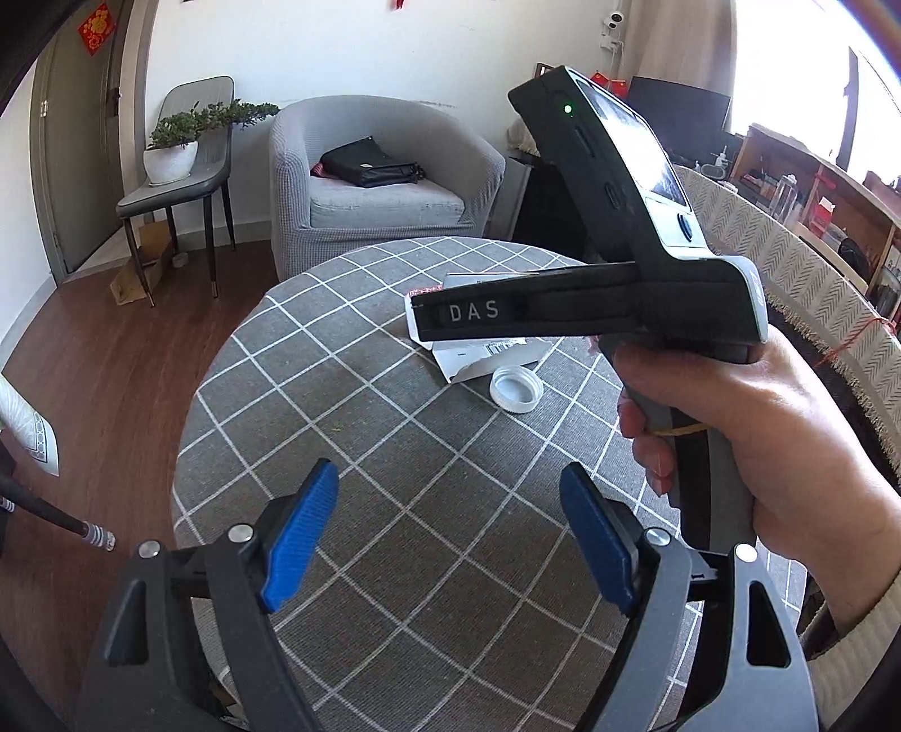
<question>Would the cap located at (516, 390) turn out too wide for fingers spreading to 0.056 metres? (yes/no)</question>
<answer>No.</answer>
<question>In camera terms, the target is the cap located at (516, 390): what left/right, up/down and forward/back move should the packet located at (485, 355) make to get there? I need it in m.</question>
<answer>0.017 metres to the right; 0.022 metres down; 0.016 metres back.</answer>
